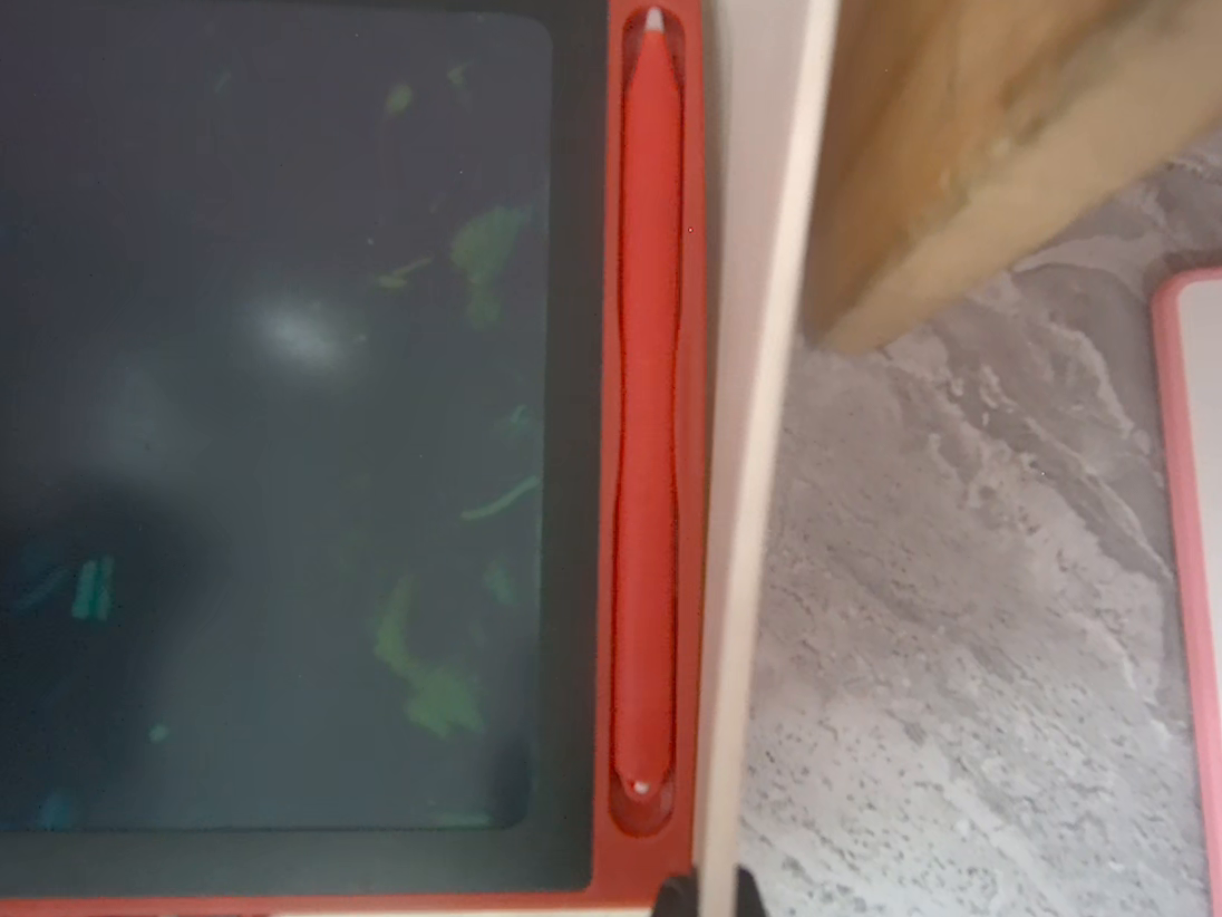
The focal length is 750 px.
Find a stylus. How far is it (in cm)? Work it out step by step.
Pixel: (647, 546)
Edges: (641, 804), (654, 8)
Apparent size = √((654 - 641)² + (804 - 8)²) = 796 px
Actual size ≈ 12.2 cm
Distance = focal length × actual size / apparent size = 750 × 12.2 / 796 = 11.5 cm
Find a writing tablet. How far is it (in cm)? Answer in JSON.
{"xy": [127, 430], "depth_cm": 11.3}
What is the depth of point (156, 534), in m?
0.113
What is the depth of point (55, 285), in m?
0.112
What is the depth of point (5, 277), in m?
0.111
